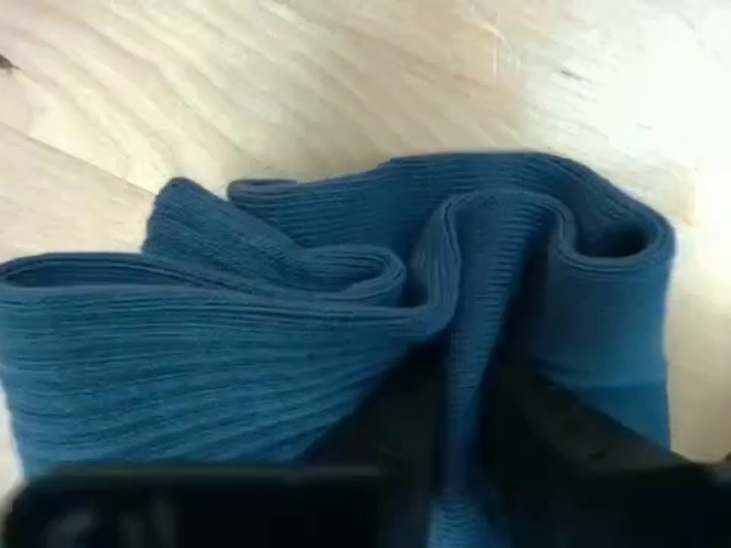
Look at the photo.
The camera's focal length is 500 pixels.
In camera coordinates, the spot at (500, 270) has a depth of 91 mm.
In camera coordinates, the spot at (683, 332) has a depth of 109 mm.
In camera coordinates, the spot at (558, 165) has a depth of 96 mm.
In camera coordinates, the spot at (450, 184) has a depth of 101 mm.
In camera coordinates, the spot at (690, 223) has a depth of 99 mm.
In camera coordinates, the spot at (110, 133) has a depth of 115 mm.
